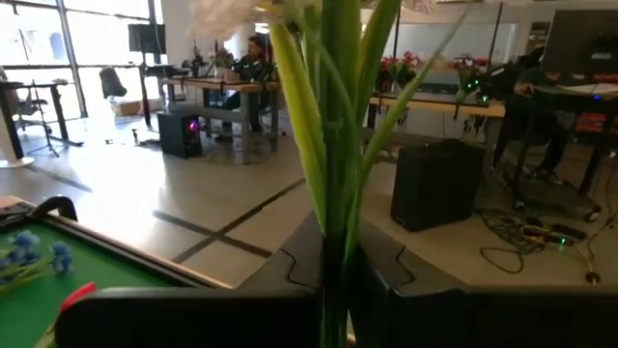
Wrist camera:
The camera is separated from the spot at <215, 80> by 3.35 meters.
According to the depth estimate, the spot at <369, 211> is 2.46 meters from the camera.
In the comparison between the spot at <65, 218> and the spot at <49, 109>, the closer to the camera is the spot at <65, 218>.
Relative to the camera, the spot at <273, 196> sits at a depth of 2.67 meters.
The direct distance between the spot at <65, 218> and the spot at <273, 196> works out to 2.09 meters.
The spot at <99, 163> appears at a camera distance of 3.28 meters.
